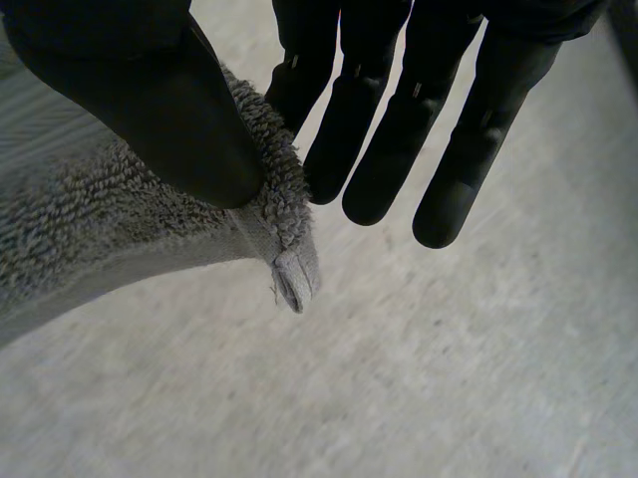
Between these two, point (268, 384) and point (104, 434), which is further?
point (268, 384)

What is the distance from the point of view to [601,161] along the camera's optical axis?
38.88 inches

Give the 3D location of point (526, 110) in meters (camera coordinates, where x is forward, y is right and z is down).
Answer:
(0.875, 0.474, -0.283)

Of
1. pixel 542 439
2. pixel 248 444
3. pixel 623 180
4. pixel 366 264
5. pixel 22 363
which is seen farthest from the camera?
pixel 623 180

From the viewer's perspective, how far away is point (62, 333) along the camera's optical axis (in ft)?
1.470

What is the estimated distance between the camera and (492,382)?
0.738m

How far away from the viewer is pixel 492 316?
757 millimetres

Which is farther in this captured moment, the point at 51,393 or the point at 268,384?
the point at 268,384

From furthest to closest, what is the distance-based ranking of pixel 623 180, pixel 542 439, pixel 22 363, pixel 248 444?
pixel 623 180 > pixel 542 439 > pixel 248 444 > pixel 22 363

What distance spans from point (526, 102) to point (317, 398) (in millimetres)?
779

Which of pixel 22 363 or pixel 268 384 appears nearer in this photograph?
pixel 22 363

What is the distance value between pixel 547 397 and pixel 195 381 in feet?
2.342

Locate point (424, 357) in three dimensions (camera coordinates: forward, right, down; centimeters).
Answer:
(67.3, 18.6, 20.8)

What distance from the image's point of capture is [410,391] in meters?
0.652

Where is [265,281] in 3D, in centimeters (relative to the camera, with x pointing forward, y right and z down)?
(56.1, -7.1, 6.5)

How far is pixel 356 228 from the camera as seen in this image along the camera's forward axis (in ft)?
2.096

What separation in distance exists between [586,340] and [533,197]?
350 mm

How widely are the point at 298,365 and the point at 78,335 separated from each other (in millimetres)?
287

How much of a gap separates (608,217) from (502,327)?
1.563ft

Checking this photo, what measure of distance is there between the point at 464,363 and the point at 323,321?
30.1cm

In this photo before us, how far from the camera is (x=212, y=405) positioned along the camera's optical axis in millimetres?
513

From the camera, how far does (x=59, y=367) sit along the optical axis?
444 mm

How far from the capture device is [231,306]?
0.537 metres
